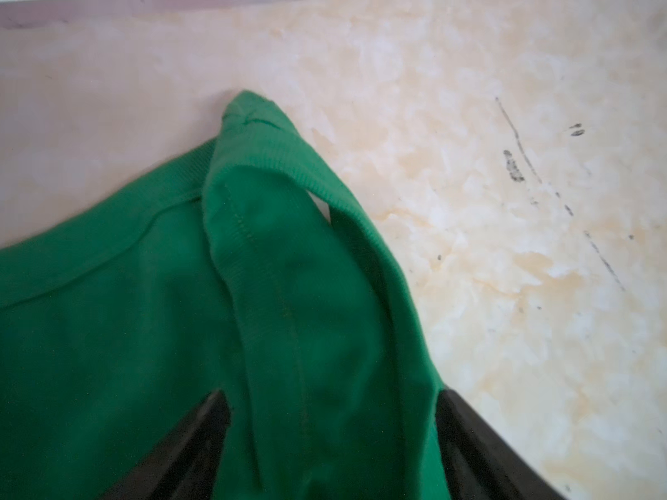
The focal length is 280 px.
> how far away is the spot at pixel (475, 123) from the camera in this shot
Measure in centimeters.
Roughly 18.7 centimeters.
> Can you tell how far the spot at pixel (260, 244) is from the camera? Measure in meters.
Roughly 0.130 meters.
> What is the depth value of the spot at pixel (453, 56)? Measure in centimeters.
Roughly 19.9 centimeters.
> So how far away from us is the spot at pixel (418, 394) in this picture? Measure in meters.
Roughly 0.127 meters.
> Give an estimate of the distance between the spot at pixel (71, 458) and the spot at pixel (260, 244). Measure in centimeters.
Roughly 9.8 centimeters.
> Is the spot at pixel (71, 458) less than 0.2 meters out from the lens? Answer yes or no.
Yes.
